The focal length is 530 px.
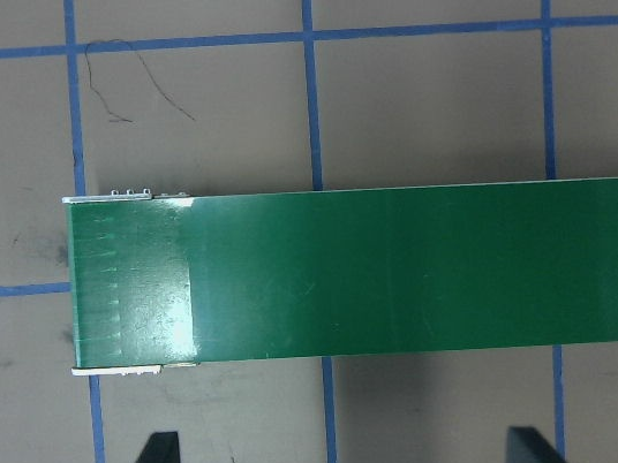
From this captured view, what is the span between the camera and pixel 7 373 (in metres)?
0.542

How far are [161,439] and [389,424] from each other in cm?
46.0

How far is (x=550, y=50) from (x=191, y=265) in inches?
16.73

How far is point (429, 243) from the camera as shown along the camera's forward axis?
0.488 m

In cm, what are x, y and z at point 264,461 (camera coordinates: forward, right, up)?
(55.1, -4.7, -24.1)

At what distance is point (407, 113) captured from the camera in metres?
0.556

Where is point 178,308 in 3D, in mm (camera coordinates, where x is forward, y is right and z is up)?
(480, -119, -70)

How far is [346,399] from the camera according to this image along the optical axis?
554mm

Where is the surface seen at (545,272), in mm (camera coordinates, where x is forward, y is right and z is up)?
(491, 217, -38)

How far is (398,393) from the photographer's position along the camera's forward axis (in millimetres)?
555

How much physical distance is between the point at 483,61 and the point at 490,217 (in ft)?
0.580

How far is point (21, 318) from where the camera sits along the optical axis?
0.543m

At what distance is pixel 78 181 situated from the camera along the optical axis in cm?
54.5

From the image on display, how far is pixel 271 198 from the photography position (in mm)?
484

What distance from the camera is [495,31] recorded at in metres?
0.559

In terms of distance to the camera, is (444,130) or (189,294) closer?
(189,294)

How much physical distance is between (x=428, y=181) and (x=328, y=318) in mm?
183

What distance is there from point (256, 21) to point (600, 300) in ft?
1.406

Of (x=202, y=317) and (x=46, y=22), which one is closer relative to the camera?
(x=202, y=317)

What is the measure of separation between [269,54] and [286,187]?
5.37 inches

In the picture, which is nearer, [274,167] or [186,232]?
[186,232]
